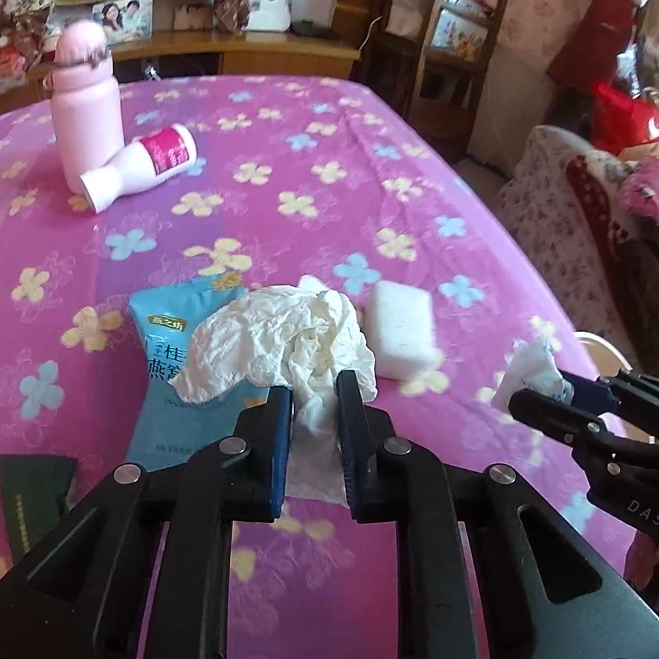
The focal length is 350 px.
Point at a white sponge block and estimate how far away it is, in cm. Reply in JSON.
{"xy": [399, 328], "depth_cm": 20.4}
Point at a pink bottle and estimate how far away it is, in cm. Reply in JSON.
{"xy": [85, 106], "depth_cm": 21.1}
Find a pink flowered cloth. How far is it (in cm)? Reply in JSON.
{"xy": [57, 363], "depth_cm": 17.5}
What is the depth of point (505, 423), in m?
0.206
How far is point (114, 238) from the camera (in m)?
0.248
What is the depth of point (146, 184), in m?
0.275
